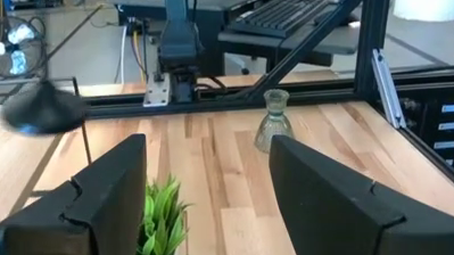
Would moving the gripper to the right take it toward the plant seen at x=162, y=236? nope
gripper needs to close in on the plant seen at x=162, y=236 — up or down in the frame? down
